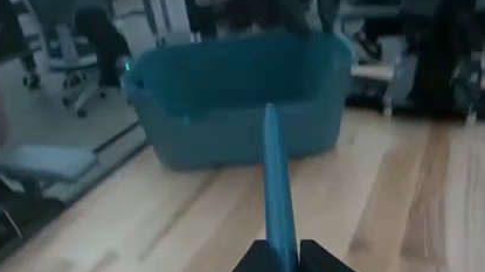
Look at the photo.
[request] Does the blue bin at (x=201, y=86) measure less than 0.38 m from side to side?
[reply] Yep.
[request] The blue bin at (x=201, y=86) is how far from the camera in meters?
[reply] 0.582 m.
